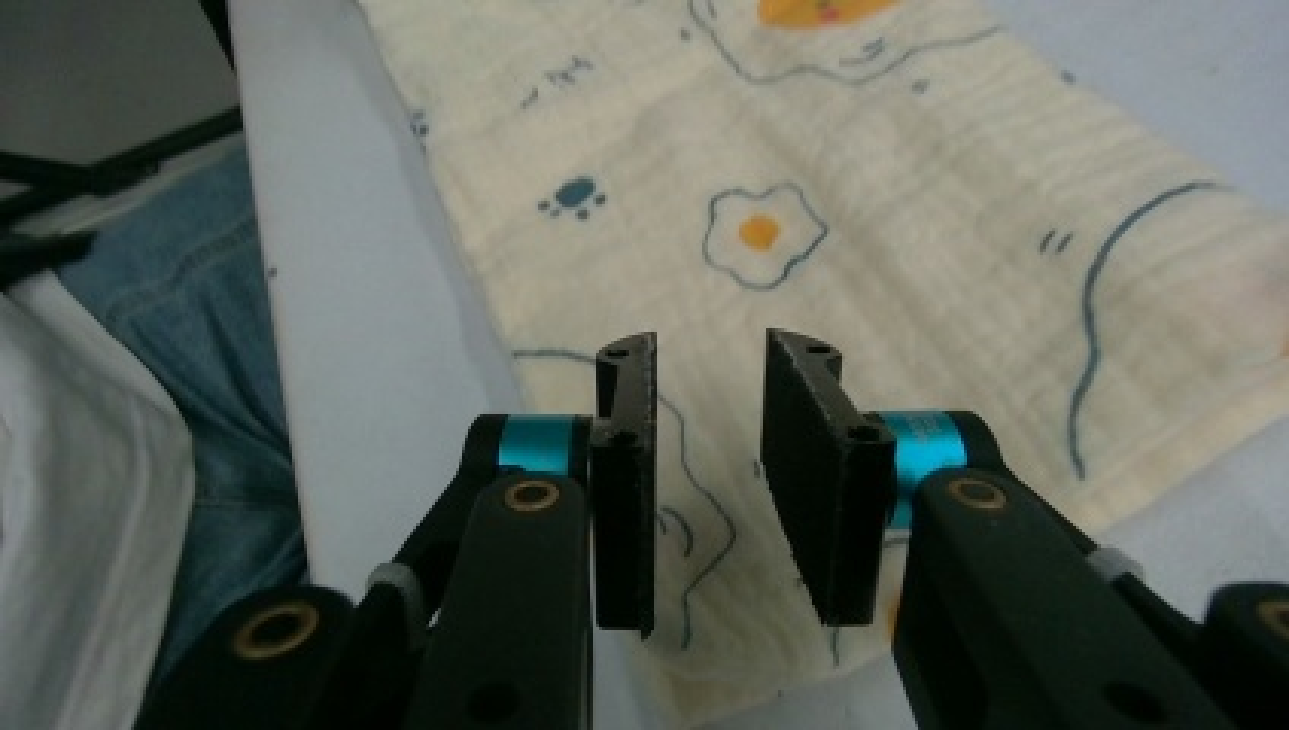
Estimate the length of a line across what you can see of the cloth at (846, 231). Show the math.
Actual size ≈ 14.9 cm
Endpoints: (519, 371), (1120, 115)
Size in the image = √((1120 - 519)² + (371 - 115)²) = 653 px
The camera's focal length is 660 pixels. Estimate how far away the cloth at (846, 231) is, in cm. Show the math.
Distance from the camera = focal length · actual size / size in the image = 660 · 14.9 / 653 = 15.1 cm
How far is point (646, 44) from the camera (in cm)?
19.6
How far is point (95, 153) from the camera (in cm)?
132.7
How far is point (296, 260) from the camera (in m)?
0.183
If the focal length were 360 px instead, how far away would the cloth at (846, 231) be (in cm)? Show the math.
Distance from the camera = focal length · actual size / size in the image = 360 · 14.9 / 653 = 8.2 cm
